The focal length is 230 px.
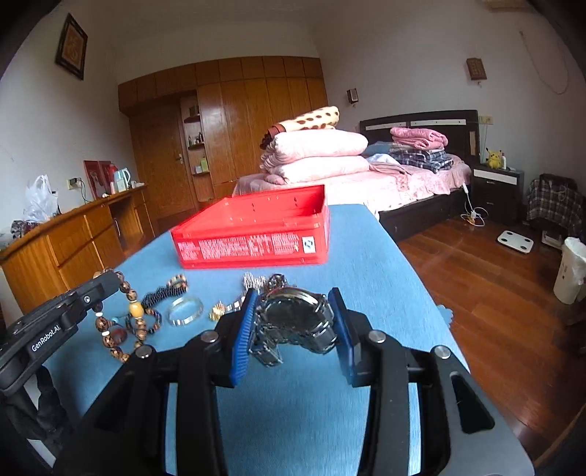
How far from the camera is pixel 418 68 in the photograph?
1787mm

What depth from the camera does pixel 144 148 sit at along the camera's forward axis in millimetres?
3117

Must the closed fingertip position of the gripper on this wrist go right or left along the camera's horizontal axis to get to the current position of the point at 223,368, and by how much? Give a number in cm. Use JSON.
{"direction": "left", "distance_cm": 2.4}

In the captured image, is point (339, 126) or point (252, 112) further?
point (339, 126)

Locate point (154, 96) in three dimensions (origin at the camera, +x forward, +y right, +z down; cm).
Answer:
(249.1, -220.8, -227.4)

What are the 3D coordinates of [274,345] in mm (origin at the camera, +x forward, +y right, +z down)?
(99, -9, 50)

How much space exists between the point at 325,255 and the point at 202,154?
12.097ft

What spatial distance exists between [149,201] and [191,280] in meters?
2.530

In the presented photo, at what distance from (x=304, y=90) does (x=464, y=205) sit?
3.257 metres

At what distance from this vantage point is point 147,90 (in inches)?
94.83

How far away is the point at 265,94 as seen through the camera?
10.450ft

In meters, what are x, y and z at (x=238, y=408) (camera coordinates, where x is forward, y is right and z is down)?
(0.123, -0.039, 0.119)

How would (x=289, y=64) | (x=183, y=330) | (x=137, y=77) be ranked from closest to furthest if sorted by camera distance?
(x=183, y=330)
(x=137, y=77)
(x=289, y=64)

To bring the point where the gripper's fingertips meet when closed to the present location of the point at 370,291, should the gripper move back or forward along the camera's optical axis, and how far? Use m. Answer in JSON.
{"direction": "forward", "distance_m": 0.099}

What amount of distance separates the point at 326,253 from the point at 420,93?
9.271 feet

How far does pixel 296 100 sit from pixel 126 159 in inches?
120.45

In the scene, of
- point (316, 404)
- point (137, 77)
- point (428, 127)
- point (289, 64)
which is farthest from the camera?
point (289, 64)

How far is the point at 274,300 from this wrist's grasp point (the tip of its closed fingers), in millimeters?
31

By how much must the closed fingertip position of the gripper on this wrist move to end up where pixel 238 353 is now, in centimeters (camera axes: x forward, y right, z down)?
(-5.9, -2.1, 0.3)

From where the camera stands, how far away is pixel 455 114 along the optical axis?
1.644m

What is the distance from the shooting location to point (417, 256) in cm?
122.4

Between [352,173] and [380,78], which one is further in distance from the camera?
[380,78]

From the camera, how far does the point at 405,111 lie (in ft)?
7.459

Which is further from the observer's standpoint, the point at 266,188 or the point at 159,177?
the point at 159,177

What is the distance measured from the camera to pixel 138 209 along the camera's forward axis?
1.806m

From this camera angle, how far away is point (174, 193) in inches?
141.21

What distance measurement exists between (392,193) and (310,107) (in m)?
3.109
